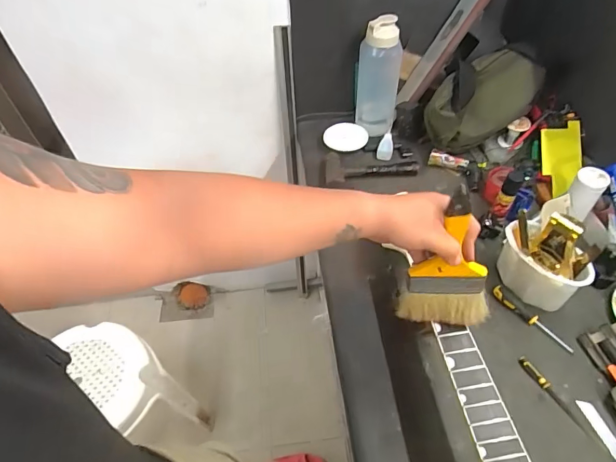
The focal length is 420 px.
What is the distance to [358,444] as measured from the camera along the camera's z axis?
2.060ft

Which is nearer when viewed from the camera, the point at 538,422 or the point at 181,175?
the point at 181,175

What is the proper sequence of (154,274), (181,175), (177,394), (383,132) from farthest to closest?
1. (177,394)
2. (383,132)
3. (181,175)
4. (154,274)

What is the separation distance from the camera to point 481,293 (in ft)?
1.81

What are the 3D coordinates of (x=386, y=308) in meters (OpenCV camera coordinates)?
(0.140, 0.139, 0.742)

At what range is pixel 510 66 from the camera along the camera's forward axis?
0.85 m

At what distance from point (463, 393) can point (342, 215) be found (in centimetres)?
28.1

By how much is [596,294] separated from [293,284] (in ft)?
3.34

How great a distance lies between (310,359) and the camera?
1.43 m

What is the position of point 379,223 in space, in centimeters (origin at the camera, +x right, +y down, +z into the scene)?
(8.1, -0.8, 47.0)

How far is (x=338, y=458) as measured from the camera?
122.7 centimetres

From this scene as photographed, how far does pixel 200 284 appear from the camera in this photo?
5.229 ft

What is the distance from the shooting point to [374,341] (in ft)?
2.30

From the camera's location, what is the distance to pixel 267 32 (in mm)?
978

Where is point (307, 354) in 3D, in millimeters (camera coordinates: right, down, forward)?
(-3, 430, 1446)

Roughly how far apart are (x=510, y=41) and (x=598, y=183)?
1.258 feet

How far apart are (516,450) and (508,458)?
1.3 cm

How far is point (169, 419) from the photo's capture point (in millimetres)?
1026

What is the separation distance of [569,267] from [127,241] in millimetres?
651

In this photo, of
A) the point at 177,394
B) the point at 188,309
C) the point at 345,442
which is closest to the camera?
the point at 177,394

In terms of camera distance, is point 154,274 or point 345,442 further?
point 345,442

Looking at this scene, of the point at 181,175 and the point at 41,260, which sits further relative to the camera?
the point at 181,175

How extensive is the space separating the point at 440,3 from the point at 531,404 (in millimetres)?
790
